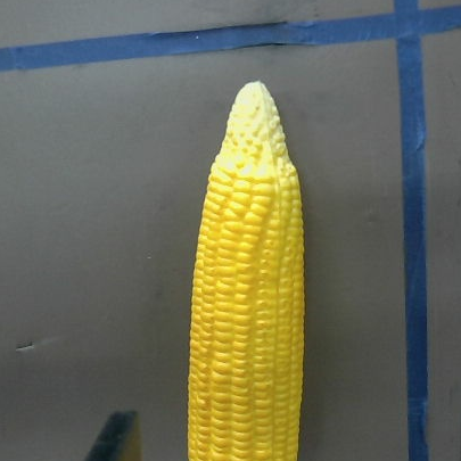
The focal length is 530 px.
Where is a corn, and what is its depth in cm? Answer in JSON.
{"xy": [246, 334], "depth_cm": 20.8}
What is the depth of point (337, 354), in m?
0.26
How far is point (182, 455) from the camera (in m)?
0.27
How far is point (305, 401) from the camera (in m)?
0.26
